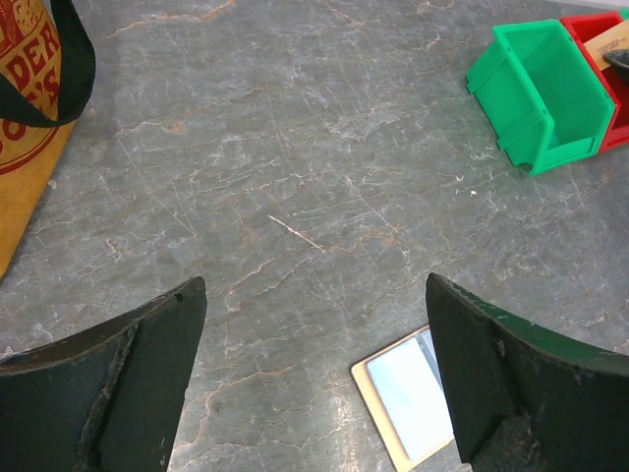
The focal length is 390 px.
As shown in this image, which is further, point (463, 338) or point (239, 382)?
point (239, 382)

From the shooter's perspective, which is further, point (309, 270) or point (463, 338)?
point (309, 270)

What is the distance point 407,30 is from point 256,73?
0.774 ft

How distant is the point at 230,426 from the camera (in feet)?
1.074

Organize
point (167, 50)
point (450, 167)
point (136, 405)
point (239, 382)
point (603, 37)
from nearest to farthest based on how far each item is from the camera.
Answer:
point (136, 405), point (239, 382), point (167, 50), point (450, 167), point (603, 37)

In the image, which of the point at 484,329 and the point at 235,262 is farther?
the point at 235,262

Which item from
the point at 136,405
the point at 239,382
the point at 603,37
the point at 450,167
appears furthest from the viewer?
the point at 603,37

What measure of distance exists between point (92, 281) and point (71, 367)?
30.9cm

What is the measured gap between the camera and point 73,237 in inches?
13.51

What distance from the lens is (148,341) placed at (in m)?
0.099

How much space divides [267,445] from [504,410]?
0.294m

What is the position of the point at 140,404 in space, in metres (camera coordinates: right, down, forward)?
(-0.044, 0.041, 0.094)

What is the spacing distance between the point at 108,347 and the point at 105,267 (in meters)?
0.299

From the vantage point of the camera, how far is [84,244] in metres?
0.343

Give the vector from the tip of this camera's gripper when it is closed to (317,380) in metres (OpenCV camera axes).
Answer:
(0.000, 0.113, 0.208)

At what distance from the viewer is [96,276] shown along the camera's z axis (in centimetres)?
33.8

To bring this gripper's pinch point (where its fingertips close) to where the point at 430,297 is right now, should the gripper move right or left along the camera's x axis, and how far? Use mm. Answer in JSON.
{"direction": "right", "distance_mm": 43}

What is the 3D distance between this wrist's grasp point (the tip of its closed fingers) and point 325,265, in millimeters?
246

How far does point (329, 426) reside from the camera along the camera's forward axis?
34.7 cm

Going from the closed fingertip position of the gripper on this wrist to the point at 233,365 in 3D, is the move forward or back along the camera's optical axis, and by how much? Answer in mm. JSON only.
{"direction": "forward", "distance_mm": 194}

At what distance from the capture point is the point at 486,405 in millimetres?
97

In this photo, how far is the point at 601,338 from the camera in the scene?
17.87 inches

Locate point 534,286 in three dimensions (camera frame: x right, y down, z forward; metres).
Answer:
(0.253, 0.059, 0.452)

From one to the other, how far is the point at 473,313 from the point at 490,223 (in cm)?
39.9

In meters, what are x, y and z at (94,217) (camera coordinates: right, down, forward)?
(-0.208, -0.018, 0.353)

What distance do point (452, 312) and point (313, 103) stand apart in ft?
1.260

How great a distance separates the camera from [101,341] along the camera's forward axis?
0.084 meters
